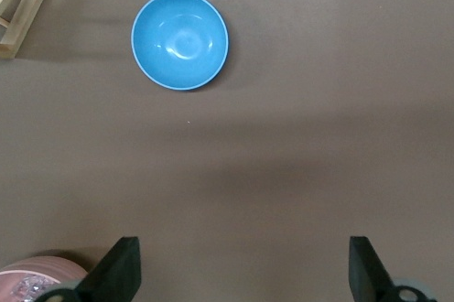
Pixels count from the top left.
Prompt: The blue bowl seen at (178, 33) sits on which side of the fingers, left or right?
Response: left

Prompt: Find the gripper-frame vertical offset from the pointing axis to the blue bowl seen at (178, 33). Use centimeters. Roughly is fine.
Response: up 14

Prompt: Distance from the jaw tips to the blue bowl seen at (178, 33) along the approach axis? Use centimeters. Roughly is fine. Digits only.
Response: 38

